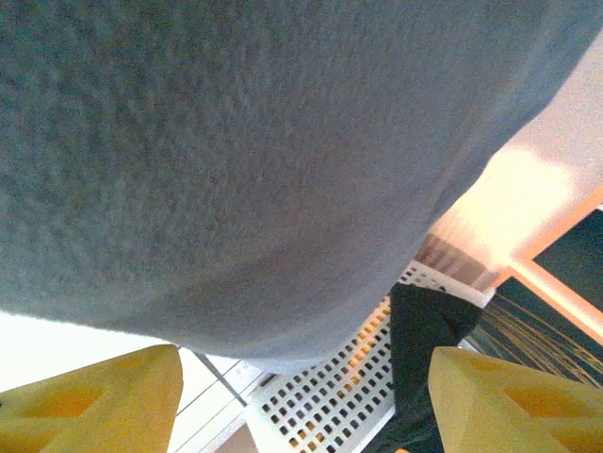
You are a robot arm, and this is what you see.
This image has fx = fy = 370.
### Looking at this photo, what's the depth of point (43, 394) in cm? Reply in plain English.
It's about 6.8 centimetres away.

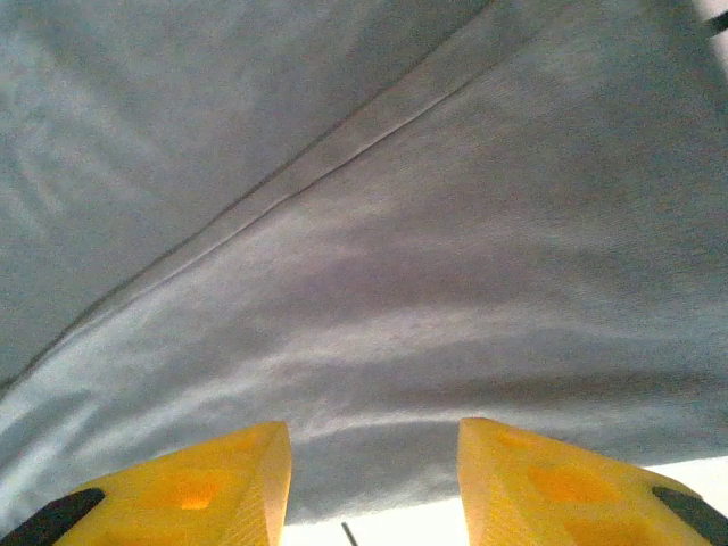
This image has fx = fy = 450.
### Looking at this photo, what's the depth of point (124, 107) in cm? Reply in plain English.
It's about 18.5 centimetres away.

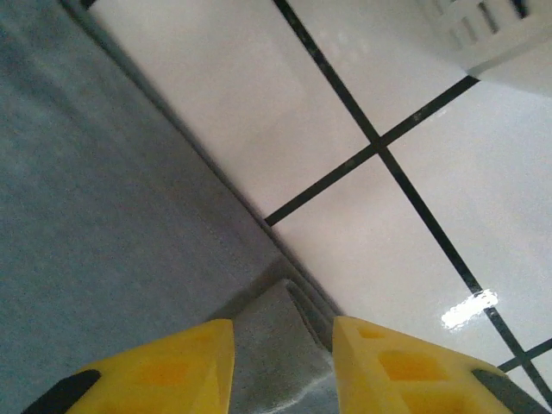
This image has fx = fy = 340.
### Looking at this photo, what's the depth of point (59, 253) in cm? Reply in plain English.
It's about 13.6 centimetres away.

